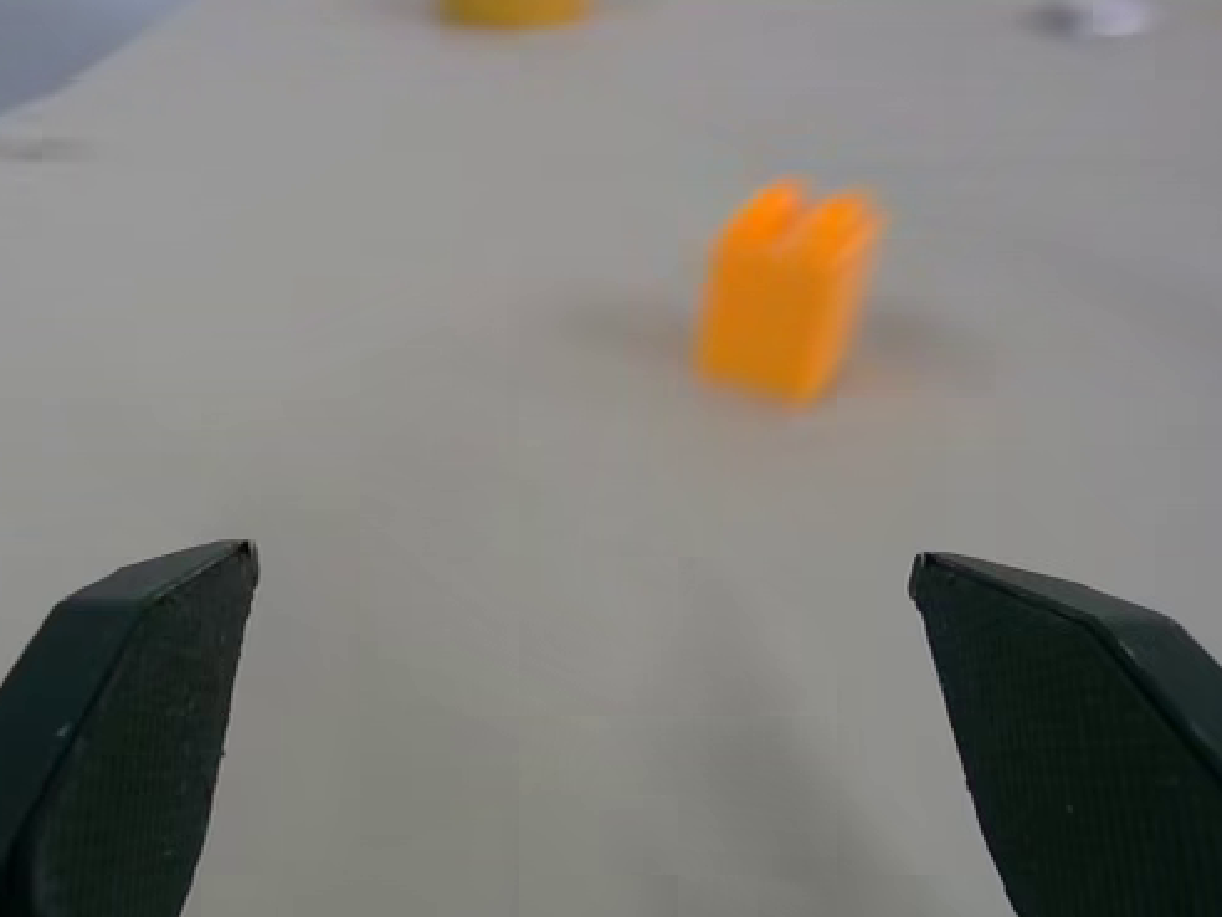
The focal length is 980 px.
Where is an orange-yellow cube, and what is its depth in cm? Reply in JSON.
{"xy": [791, 287], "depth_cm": 22.6}
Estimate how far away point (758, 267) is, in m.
0.23
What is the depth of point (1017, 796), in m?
0.08
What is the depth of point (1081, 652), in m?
0.07
